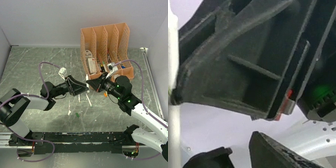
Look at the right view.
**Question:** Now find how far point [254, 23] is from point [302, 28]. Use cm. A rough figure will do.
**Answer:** 4 cm.

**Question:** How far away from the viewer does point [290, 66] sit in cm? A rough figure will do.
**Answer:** 19 cm.

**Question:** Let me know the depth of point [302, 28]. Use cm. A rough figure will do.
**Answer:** 19 cm.

